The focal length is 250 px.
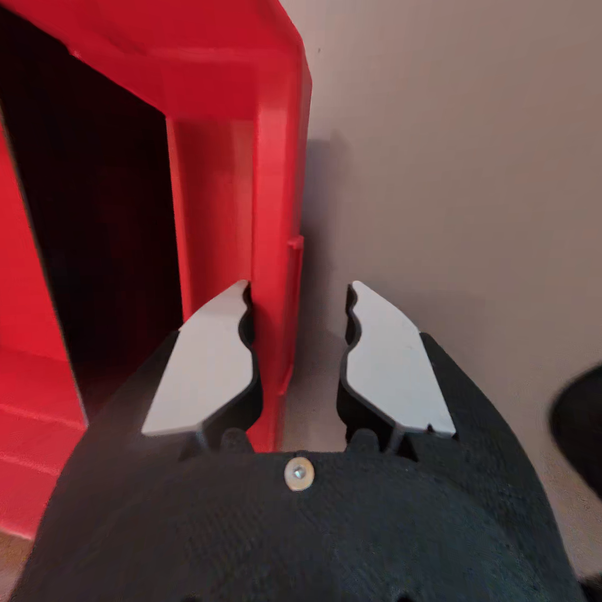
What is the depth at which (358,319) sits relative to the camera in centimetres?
9.7

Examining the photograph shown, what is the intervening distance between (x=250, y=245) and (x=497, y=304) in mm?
146

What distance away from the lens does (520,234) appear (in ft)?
0.425

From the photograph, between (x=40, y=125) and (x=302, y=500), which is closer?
(x=302, y=500)

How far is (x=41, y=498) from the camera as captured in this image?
0.438 feet

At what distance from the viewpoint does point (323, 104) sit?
4.98 inches

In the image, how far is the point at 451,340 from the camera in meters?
0.155

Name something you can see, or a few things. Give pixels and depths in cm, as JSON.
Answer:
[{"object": "red bin", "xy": [221, 163], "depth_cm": 13.8}]

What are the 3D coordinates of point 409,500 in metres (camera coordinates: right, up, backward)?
(0.020, -0.037, -0.046)

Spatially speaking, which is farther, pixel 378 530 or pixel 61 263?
pixel 61 263

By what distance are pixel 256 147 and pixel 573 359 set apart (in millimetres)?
203

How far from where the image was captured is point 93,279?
106mm

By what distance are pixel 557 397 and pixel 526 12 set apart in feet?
0.639

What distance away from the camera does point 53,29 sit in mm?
79

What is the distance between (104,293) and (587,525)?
34.5cm

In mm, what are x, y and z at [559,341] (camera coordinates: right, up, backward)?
(147, -23, -144)

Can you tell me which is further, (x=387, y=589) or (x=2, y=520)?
(x=2, y=520)

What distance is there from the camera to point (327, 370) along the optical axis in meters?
0.180
